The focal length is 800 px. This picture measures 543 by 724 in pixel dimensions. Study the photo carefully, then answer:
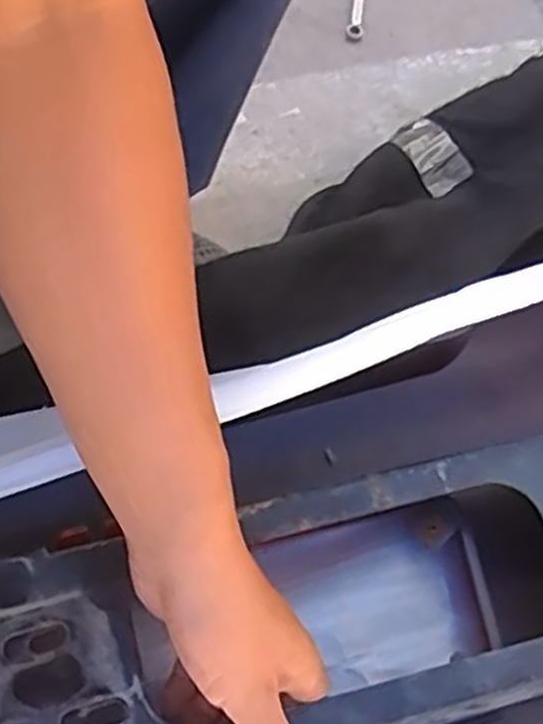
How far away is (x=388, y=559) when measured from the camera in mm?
505

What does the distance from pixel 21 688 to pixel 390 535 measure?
9.46 inches

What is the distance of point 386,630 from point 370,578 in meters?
0.033

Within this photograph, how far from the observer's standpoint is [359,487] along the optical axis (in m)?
0.471

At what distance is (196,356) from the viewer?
34.4 cm

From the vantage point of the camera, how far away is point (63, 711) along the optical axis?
0.391 meters

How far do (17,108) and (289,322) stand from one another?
0.288 meters

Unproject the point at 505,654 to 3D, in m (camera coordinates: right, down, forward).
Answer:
(0.123, 0.156, 0.427)

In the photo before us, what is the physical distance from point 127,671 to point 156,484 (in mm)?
131

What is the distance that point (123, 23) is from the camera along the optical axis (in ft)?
0.994

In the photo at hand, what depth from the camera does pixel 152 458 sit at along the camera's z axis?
331 millimetres

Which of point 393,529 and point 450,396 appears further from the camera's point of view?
point 450,396

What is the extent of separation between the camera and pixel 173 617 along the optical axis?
342 mm

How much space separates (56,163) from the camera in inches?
12.10

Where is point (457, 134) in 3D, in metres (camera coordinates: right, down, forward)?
(0.156, -0.191, 0.708)

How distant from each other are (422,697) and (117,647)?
161 millimetres

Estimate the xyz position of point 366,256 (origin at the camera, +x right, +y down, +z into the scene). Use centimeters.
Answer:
(6.9, -7.7, 61.1)

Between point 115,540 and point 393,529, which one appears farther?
point 393,529

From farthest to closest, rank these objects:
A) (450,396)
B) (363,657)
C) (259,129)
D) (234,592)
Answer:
(259,129), (450,396), (363,657), (234,592)

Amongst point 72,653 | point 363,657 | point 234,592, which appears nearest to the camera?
point 234,592

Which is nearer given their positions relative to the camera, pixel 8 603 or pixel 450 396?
pixel 8 603

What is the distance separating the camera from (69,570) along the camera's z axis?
1.410ft

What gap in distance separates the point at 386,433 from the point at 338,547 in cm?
9.5
